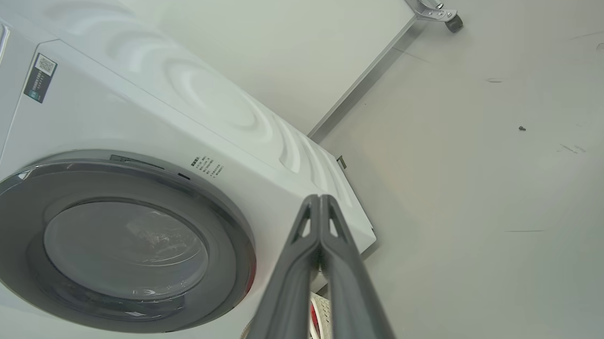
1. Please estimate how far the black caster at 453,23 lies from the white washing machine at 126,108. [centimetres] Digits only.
87.6
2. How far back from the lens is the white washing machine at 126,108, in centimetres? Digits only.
38.6
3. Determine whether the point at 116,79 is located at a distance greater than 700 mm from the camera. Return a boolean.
False
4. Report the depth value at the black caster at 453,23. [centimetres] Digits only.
80.7
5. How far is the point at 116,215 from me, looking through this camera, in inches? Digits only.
18.8
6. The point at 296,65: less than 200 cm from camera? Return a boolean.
True
